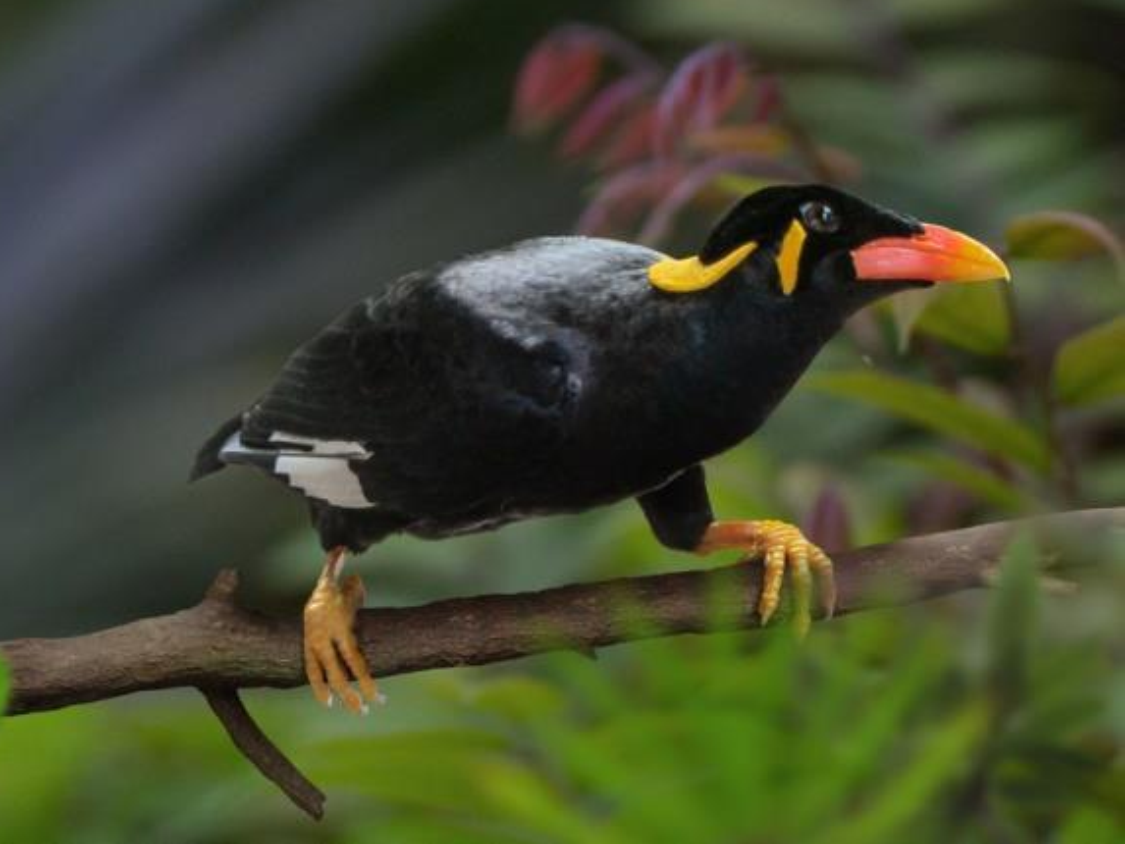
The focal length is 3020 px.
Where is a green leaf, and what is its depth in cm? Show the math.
Pixel: (939, 413)
Endpoints: (815, 375), (1049, 454)
Apparent size = √((1049 - 815)² + (454 - 375)²) = 247 px
Physical size ≈ 8.3 cm
Depth = focal length × physical size / apparent size = 3020 × 8.3 / 247 = 101.5 cm
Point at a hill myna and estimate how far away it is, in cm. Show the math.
Pixel: (570, 391)
Endpoints: (193, 474), (988, 250)
Apparent size = √((988 - 193)² + (474 - 250)²) = 826 px
Physical size ≈ 25.0 cm
Depth = focal length × physical size / apparent size = 3020 × 25.0 / 826 = 91.4 cm
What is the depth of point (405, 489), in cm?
94.3
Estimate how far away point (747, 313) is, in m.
0.866
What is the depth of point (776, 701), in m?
0.758
